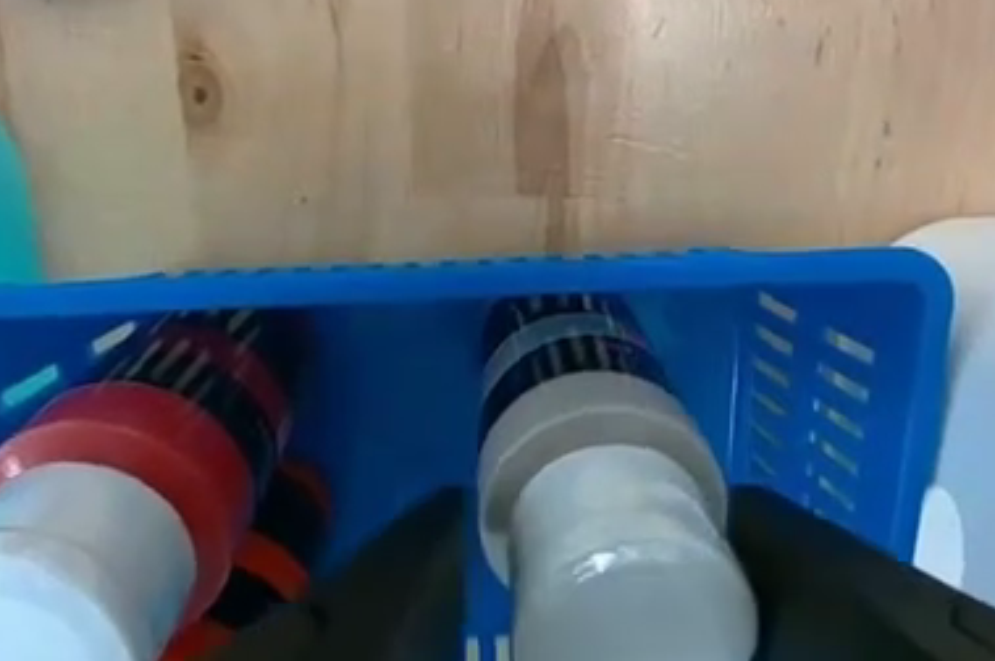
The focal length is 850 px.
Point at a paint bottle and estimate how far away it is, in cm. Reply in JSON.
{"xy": [610, 557], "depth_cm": 8.8}
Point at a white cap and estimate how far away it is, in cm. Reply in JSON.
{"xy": [32, 612], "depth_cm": 8.3}
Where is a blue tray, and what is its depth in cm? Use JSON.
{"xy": [796, 337], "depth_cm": 16.3}
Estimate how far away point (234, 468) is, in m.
0.119
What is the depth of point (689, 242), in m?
0.179
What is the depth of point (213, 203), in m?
0.169
